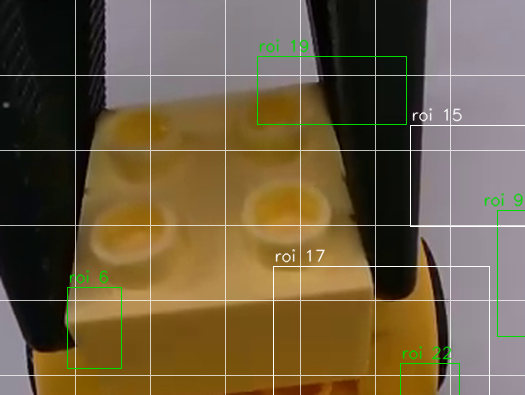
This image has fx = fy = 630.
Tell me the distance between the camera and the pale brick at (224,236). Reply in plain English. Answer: The camera is 7.5 centimetres from the pale brick at (224,236).
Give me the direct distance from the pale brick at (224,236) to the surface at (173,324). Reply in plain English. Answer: Just about 1.2 centimetres.
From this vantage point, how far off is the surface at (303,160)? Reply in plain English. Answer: Its depth is about 8.4 centimetres.
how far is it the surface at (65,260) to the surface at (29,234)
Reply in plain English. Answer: ~0.6 centimetres
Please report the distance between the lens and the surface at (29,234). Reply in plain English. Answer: Somewhere near 6.8 centimetres.
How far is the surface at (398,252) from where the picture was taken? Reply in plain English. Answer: That's 7.4 centimetres.
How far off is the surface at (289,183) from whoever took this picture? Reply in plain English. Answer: Estimated at 7.8 centimetres.
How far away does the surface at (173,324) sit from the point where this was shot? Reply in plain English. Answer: Estimated at 7.0 centimetres.
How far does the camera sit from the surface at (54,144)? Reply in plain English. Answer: Around 7.0 centimetres.
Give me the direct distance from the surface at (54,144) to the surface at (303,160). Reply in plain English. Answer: approx 3.2 centimetres
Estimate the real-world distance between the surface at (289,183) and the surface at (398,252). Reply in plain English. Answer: Roughly 1.6 centimetres.
